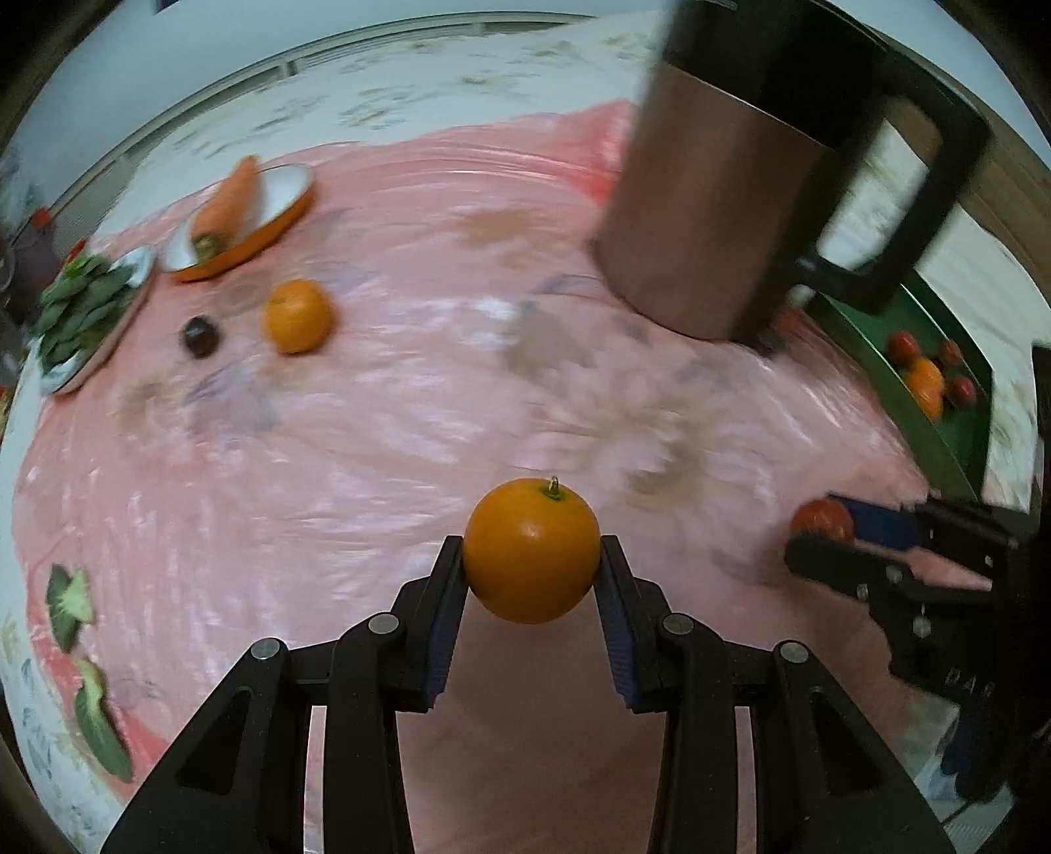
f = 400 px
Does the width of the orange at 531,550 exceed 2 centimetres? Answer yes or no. yes
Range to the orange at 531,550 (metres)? Roughly 0.096 metres from the viewpoint.
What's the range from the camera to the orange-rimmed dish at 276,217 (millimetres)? Roughly 247 millimetres from the viewpoint.
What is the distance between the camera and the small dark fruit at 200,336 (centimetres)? 19.2 centimetres from the camera.
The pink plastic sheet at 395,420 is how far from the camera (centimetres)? Looks like 18.7 centimetres.
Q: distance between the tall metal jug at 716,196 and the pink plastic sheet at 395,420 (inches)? ~7.9 inches
